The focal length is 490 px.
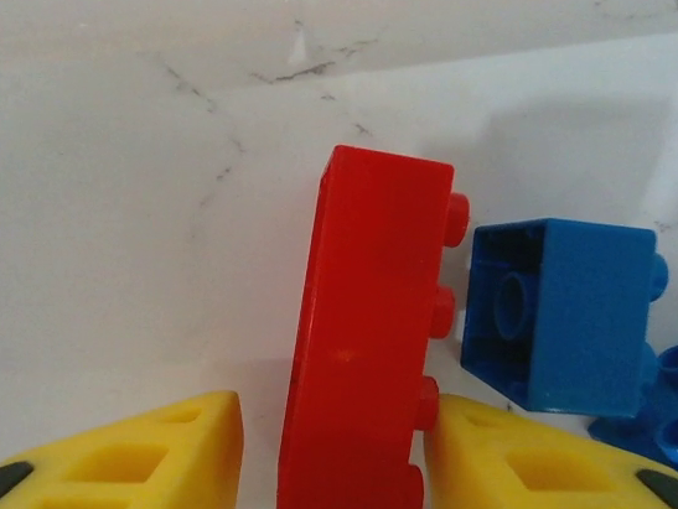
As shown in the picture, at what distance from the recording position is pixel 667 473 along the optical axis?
6.4 cm

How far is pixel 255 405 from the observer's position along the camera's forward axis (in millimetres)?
104

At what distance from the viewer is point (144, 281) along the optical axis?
0.332 feet

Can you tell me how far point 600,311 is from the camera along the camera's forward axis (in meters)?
0.078

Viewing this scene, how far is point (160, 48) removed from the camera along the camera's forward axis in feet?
0.332

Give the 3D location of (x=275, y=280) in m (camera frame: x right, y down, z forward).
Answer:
(-0.014, 0.006, 0.104)

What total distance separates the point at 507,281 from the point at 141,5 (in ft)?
0.306

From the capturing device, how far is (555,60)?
4.34 inches

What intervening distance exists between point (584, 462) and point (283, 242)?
67 millimetres

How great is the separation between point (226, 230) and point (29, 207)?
41 mm

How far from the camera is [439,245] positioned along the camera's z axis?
7.5 centimetres

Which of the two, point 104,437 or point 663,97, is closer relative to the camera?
point 104,437

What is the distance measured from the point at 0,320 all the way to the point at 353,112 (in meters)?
0.086

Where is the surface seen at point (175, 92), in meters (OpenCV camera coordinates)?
(-0.034, -0.034, 0.102)

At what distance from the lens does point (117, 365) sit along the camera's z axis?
10.1 centimetres

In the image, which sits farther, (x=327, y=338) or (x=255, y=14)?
(x=255, y=14)

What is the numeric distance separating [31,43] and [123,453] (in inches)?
3.32

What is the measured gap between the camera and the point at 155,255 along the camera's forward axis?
4.00 inches

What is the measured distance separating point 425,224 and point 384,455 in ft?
0.120

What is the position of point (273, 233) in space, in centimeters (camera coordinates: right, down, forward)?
(-1.4, -0.4, 10.4)
